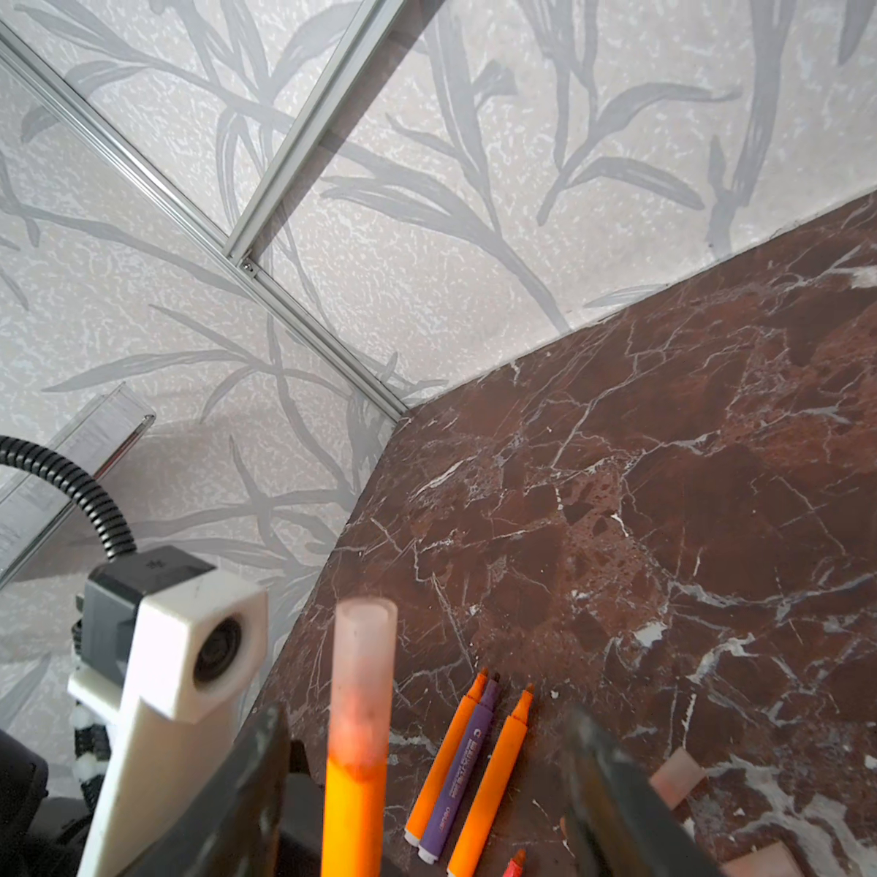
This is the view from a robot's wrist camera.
- Estimate the straight-line distance from the gripper tips to the purple pen.
(A) 31 cm
(B) 17 cm
(C) 5 cm
(D) 9 cm
- A
